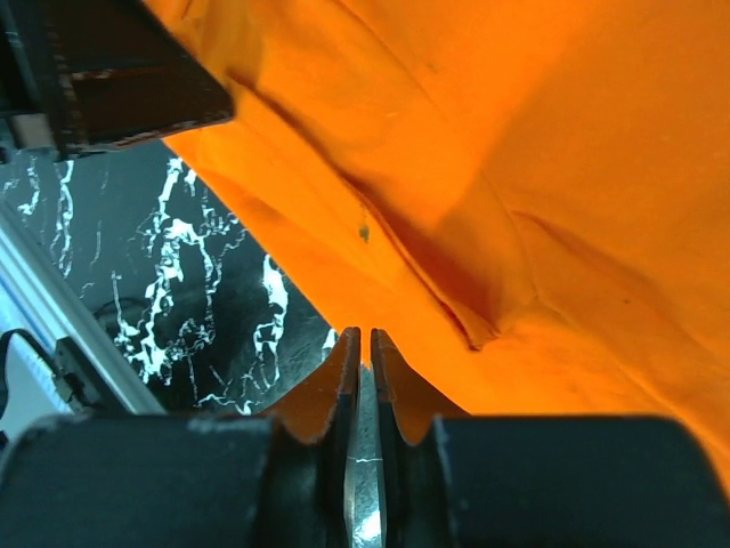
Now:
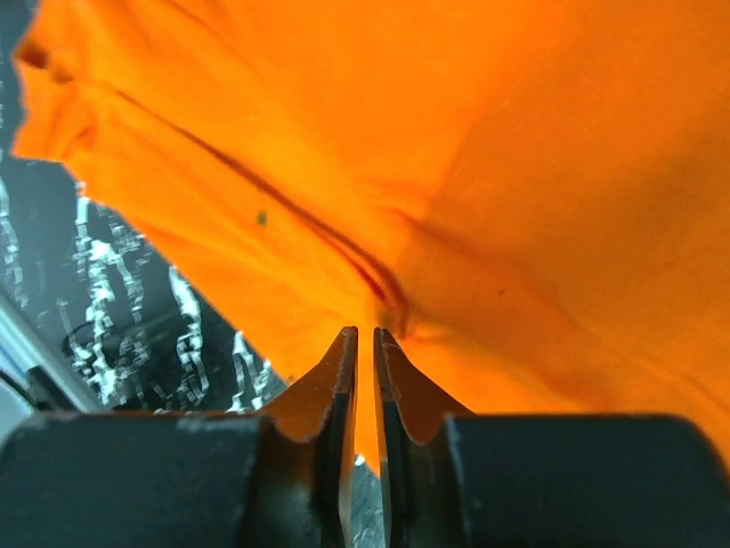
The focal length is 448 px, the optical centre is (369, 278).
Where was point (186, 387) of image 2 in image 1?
[252, 375]
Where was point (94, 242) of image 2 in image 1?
[174, 220]
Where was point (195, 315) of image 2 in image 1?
[285, 306]
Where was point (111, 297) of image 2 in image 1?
[180, 277]
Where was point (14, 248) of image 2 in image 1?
[69, 215]
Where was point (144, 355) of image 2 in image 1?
[208, 339]
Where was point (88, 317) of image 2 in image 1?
[147, 294]
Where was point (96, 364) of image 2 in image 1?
[145, 342]
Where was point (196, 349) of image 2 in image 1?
[276, 339]
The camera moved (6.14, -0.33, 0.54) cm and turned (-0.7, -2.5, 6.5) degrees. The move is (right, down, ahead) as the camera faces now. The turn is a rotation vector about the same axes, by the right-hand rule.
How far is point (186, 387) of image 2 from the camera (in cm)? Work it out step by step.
In image 1: (252, 375)
Lens distortion: small
Without the rotation = (252, 375) rotated by (0.7, 2.5, -6.5) degrees = (284, 380)
Disparity in x = 284 - 186 = 98 px
Pixels from centre = 284 - 369 = -85 px
Depth = (focal length × move right - pixels from centre × move ahead) / disparity = (448 × 6.14 - (-85) × 0.54) / 98 = (2750.72 - (-45.9)) / 98 = 2796.62 / 98 = 28.5 cm
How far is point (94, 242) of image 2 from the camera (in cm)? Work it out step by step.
In image 1: (174, 220)
Lens distortion: small
Without the rotation = (174, 220) rotated by (0.7, 2.5, -6.5) degrees = (191, 237)
Disparity in x = 191 - 94 = 97 px
Pixels from centre = 191 - 369 = -178 px
Depth = (focal length × move right - pixels from centre × move ahead) / disparity = (448 × 6.14 - (-178) × 0.54) / 97 = (2750.72 - (-96.12)) / 97 = 2846.84 / 97 = 29.3 cm
